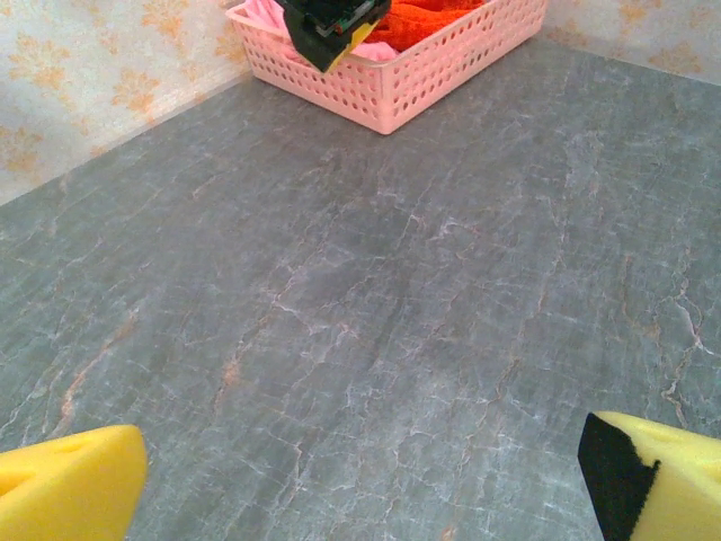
Input: I'm teleoperating. How do I nudge the gripper in its own frame to get to the basket at 428,79? Answer in a sentence.
Output: In the tool frame, the basket at 428,79 is offset from the fingertips by 0.069 m right, 0.052 m up and 0.434 m forward.
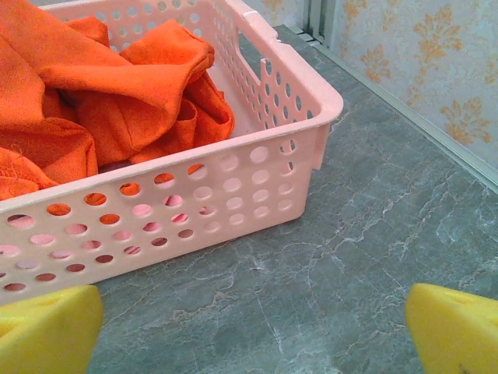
Input: I'm teleoperating. How do I nudge the gripper in its own frame to get to the orange t-shirt at 101,93? Answer in a sentence.
Output: In the tool frame, the orange t-shirt at 101,93 is offset from the fingertips by 0.101 m left, 0.039 m up and 0.139 m forward.
